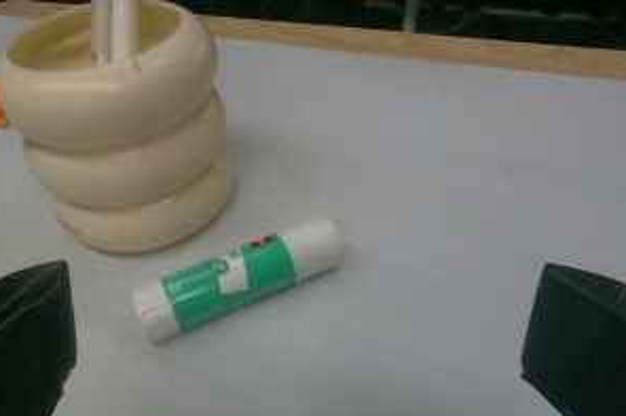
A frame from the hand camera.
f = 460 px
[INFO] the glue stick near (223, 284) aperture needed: 2.3 centimeters
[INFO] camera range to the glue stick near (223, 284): 19.8 centimeters
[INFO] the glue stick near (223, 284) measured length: 9.4 centimeters
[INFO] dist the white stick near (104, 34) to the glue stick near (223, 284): 13.5 centimeters
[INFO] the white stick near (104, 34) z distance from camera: 22.1 centimeters
